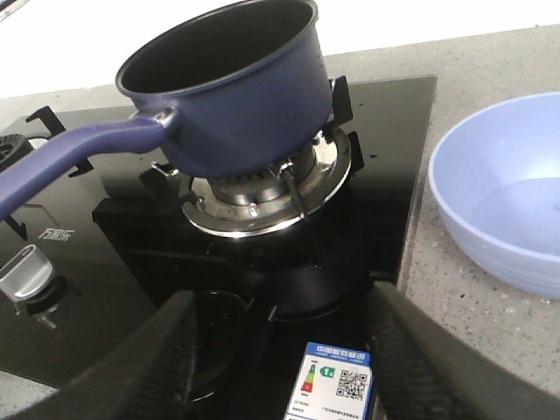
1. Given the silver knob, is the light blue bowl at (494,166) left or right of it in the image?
Right
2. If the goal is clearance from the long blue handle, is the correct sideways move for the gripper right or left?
Right
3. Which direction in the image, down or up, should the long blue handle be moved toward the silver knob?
Down
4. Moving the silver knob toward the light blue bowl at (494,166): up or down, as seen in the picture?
Up
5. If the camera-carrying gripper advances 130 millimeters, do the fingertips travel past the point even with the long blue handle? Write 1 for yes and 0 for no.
0
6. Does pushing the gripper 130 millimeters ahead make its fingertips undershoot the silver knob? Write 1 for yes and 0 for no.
1
